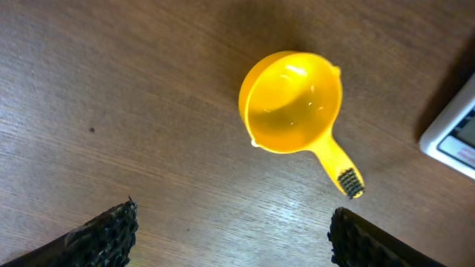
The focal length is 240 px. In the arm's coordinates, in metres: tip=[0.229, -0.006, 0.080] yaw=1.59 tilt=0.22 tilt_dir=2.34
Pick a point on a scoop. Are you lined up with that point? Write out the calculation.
Scoop: at (291, 88)
Going straight down, the gripper lands at: (217, 142)
Offset right in the image ≈ 0.054 m
Offset up in the image ≈ 0.040 m
Image right, in the arm's axes = (cos(yaw), sin(yaw)) = (cos(1.59), sin(1.59)) = (-0.019, 1.000)
Image up, in the arm's axes = (-sin(yaw), cos(yaw)) = (-1.000, -0.019)
Move = offset right · image right + offset up · image up = 0.054 · (-0.019, 1.000) + 0.040 · (-1.000, -0.019) = (-0.041, 0.053) m
Target = tip + move = (0.229, -0.006) + (-0.041, 0.053) = (0.188, 0.047) m
Distance to move = √((-0.041)² + 0.053²) = 0.067 m
Lined up (within 0.02 m)? 0.067 ≥ 0.02, so no
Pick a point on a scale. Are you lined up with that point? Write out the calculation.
Scale: at (447, 139)
Going straight down, the gripper lands at: (217, 142)
Offset right in the image ≈ 0.187 m
Offset up in the image ≈ -0.001 m
Image right, in the arm's axes = (cos(yaw), sin(yaw)) = (cos(1.59), sin(1.59)) = (-0.019, 1.000)
Image up, in the arm's axes = (-sin(yaw), cos(yaw)) = (-1.000, -0.019)
Move = offset right · image right + offset up · image up = 0.187 · (-0.019, 1.000) + (-0.001) · (-1.000, -0.019) = (-0.003, 0.187) m
Target = tip + move = (0.229, -0.006) + (-0.003, 0.187) = (0.226, 0.181) m
Distance to move = √((-0.003)² + 0.187²) = 0.187 m
Lined up (within 0.02 m)? 0.187 ≥ 0.02, so no
